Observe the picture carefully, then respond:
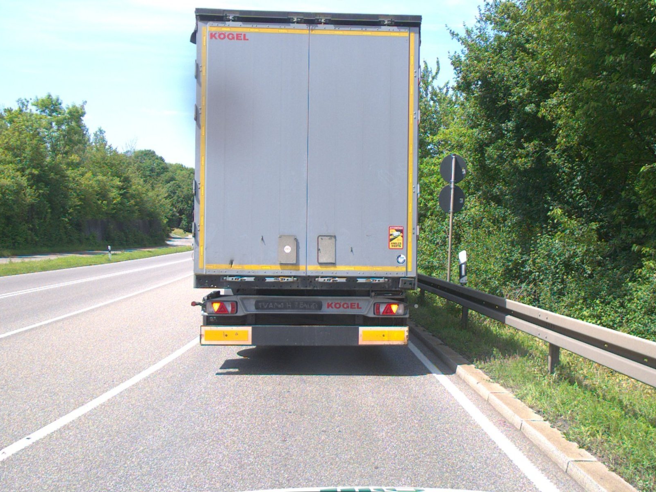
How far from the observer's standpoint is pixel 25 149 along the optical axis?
53.4 m

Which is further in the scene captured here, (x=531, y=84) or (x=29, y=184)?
(x=29, y=184)

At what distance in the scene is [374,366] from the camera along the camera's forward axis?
790cm

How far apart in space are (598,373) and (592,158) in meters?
7.78

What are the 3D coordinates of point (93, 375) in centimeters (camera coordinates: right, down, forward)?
(-263, 138, 747)

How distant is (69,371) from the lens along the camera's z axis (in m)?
7.63

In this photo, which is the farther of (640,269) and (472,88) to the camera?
(472,88)

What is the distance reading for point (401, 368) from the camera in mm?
7920

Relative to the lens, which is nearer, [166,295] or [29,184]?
[166,295]

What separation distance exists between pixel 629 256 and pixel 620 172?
6.94 feet

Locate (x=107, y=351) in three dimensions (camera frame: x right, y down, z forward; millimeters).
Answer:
(-3000, 1363, 9043)

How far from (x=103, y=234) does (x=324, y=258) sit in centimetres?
7227

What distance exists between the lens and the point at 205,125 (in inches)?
292

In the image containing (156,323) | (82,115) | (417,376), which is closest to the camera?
(417,376)

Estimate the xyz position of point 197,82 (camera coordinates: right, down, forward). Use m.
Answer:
(-1.45, -1.72, 7.33)

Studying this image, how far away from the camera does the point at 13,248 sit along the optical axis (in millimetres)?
48299

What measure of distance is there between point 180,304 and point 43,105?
185 ft

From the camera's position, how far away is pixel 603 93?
11016mm

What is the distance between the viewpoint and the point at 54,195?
55279 mm

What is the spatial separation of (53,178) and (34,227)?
159 inches

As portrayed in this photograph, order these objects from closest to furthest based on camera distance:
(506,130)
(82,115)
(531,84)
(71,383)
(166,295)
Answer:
(71,383) < (531,84) < (506,130) < (166,295) < (82,115)

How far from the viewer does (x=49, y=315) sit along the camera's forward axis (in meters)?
13.1

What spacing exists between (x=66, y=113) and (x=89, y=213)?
32.3 ft
